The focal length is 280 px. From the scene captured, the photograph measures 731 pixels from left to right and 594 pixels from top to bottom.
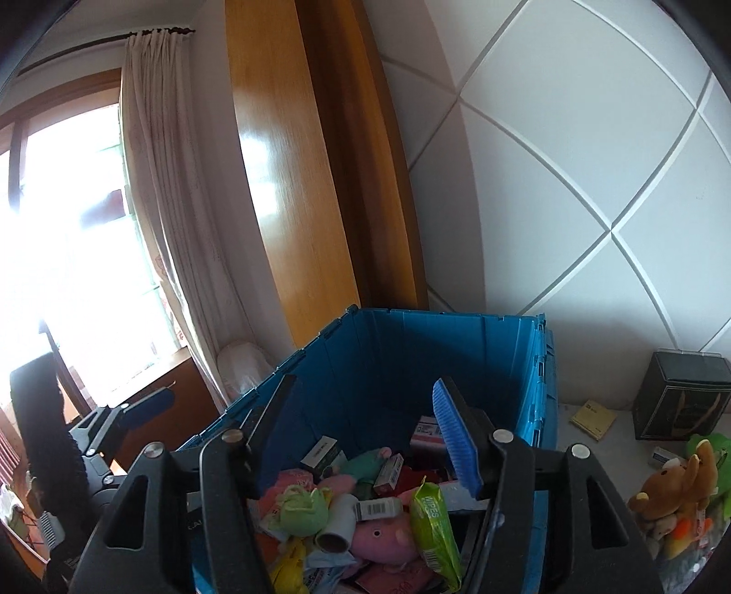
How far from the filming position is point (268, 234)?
0.721 m

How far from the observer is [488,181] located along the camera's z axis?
0.502 metres

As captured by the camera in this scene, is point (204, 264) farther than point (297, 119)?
Yes

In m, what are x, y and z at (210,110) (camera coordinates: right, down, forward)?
(-0.724, -0.934, 0.917)

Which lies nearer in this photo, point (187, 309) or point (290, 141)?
point (290, 141)

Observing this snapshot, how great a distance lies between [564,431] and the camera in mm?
491

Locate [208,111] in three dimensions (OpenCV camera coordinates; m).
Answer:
(-0.743, -0.938, 0.926)

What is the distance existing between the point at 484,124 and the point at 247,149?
0.596 meters

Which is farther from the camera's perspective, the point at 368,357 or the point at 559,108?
the point at 368,357

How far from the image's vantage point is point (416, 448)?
53.6 cm

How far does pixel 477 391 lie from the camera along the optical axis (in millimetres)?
550

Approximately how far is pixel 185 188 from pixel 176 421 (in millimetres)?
1123

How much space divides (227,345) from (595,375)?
1.441 meters

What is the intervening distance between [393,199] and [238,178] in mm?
815

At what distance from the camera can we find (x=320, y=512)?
0.278 m

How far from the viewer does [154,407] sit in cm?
17.2

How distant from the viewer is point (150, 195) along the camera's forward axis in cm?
79.6

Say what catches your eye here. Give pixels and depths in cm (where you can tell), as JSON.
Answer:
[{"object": "black box", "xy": [681, 398]}, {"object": "green wipes pack", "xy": [434, 526], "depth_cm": 25.2}, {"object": "brown bear", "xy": [672, 489]}, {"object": "pink pig plush", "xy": [384, 535], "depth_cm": 29.5}]
